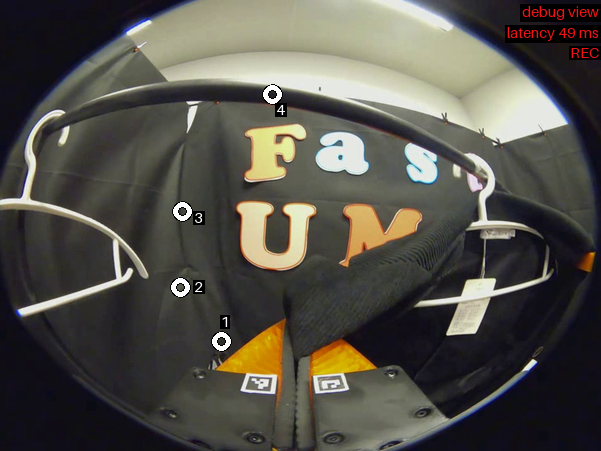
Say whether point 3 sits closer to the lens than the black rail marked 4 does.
Nope
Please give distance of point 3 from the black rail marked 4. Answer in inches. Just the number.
37.1
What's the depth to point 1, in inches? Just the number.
34.5
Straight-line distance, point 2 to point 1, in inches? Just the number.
17.1
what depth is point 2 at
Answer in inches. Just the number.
30.9
